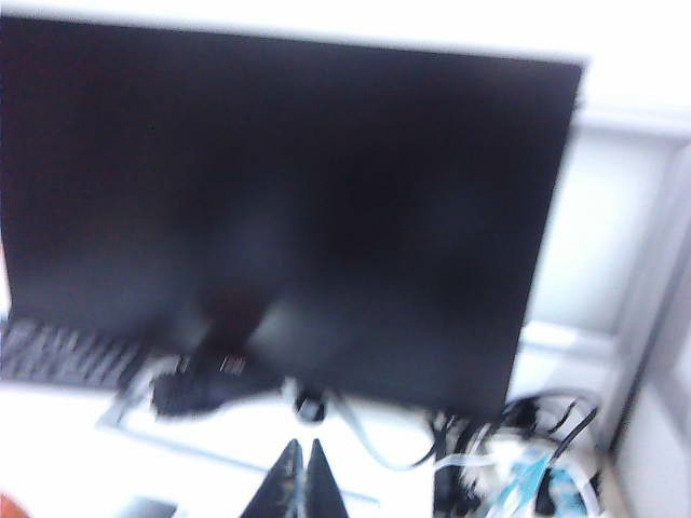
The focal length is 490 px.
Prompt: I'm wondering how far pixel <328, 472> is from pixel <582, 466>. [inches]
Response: approx. 24.9 in

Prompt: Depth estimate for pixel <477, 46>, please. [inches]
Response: approx. 14.3 in

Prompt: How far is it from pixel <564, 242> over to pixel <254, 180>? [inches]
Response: approx. 15.1 in

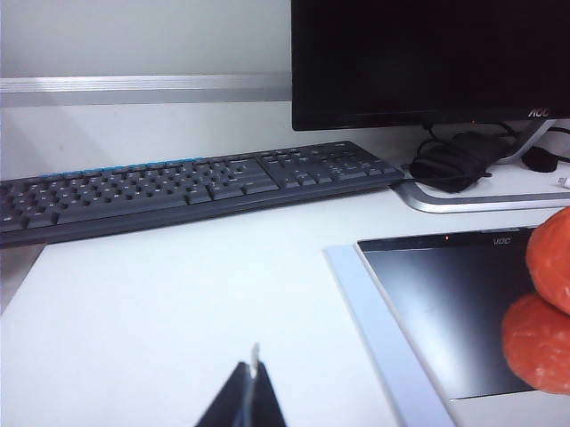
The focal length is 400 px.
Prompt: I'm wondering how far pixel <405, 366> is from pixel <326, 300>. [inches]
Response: approx. 3.0 in

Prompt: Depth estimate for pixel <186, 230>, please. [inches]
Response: approx. 15.4 in

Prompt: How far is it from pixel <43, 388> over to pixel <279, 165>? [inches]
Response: approx. 12.8 in

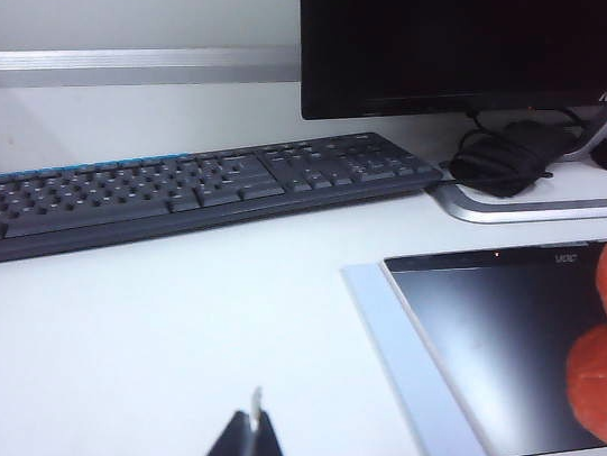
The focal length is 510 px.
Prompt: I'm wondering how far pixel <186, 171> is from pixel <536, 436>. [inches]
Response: approx. 13.7 in

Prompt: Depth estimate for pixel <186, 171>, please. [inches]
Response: approx. 18.3 in

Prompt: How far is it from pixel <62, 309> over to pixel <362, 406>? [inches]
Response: approx. 7.7 in

